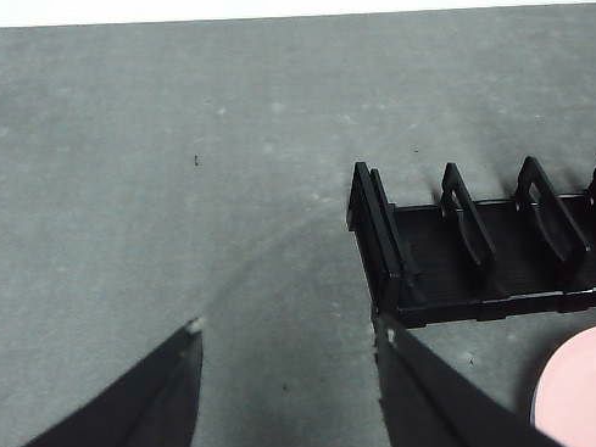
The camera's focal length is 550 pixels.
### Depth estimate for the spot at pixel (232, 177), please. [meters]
0.558 meters

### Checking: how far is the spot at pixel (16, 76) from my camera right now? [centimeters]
66.0 centimeters

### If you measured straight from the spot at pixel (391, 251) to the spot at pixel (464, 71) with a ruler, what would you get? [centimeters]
37.7 centimeters

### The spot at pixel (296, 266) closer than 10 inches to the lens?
no

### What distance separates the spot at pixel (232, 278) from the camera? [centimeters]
47.9 centimeters

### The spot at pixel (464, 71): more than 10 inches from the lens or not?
yes

